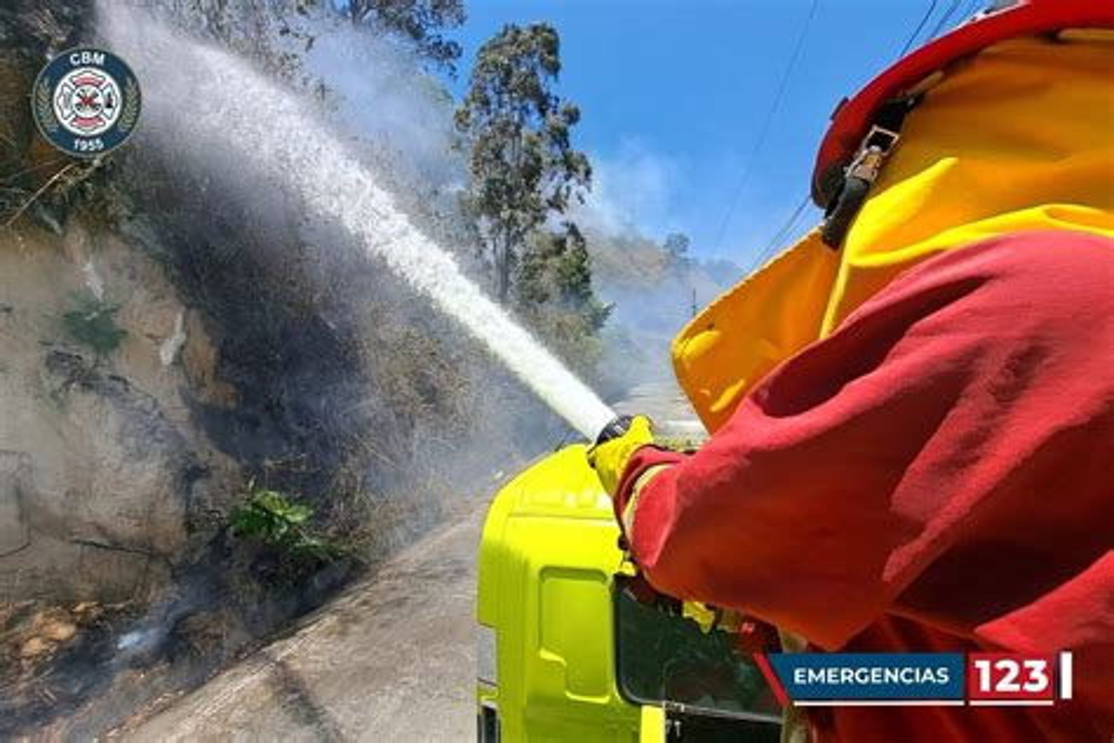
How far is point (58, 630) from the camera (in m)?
4.387
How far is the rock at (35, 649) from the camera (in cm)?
423.4
